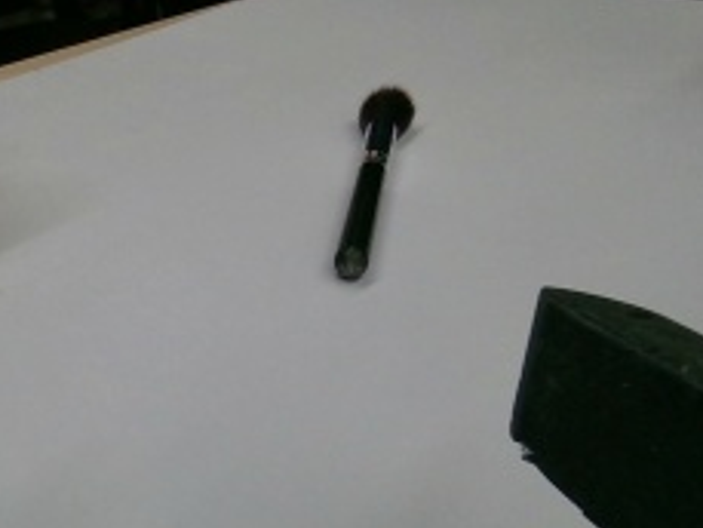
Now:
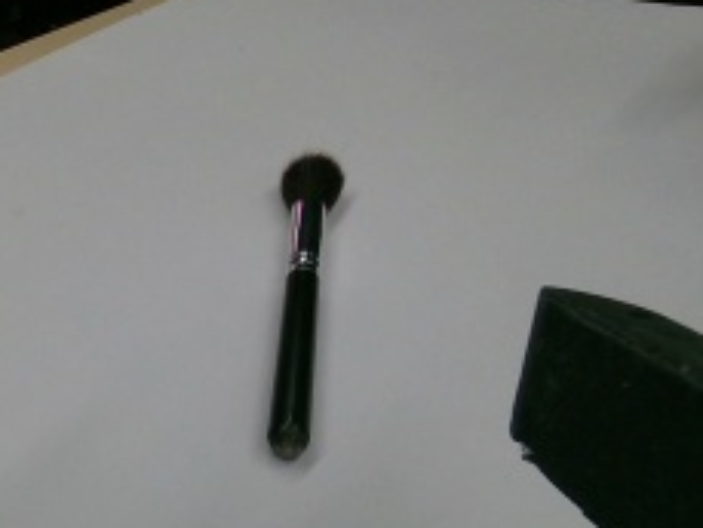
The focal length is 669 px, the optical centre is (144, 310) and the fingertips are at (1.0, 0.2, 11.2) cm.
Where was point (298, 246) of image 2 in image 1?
[369, 149]
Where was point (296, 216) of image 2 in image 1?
[368, 130]
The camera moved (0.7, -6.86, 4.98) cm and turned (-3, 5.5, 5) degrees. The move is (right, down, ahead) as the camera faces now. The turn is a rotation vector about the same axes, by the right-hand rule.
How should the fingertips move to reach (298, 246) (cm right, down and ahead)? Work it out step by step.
In image 1: (369, 149)
Lens distortion: small
Corrected for the turn = (369, 149) rotated by (3, -5.5, -5) degrees = (286, 100)
Disparity in y = 100 − 246 = -146 px
Pixels from centre = 100 − 310 = -210 px
Depth = (focal length × move down − pixels from centre × move ahead) / disparity = (669 × (-6.86) − (-210) × 4.98) / (-146) = (-4589.34 − (-1045.8)) / (-146) = -3543.54 / (-146) = 24.3 cm
Right of the camera = (x − centre x) × depth / focal length = (298 − 144) × 24.3 / 669 = 5.6 cm
Down from the camera = (y − centre y) × depth / focal length = (246 − 310) × 24.3 / 669 = -2.3 cm
Offset = (right, down, depth) − fingertips = (5.6, -2.3, 24.3) − (1.0, 0.2, 11.2) = (4.6, -2.5, 13.1) cm
Would the fingertips close on that exact spot? no
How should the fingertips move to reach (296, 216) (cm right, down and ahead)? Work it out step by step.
In image 1: (368, 130)
Lens distortion: small
Corrected for the turn = (368, 130) rotated by (3, -5.5, -5) degrees = (284, 81)
Disparity in y = 81 − 216 = -135 px
Pixels from centre = 81 − 310 = -229 px
Depth = (focal length × move down − pixels from centre × move ahead) / disparity = (669 × (-6.86) − (-229) × 4.98) / (-135) = (-4589.34 − (-1140.42)) / (-135) = -3448.92 / (-135) = 25.5 cm
Right of the camera = (x − centre x) × depth / focal length = (296 − 144) × 25.5 / 669 = 5.8 cm
Down from the camera = (y − centre y) × depth / focal length = (216 − 310) × 25.5 / 669 = -3.6 cm
Offset = (right, down, depth) − fingertips = (5.8, -3.6, 25.5) − (1.0, 0.2, 11.2) = (4.8, -3.8, 14.3) cm
Would the fingertips close on that exact spot? no
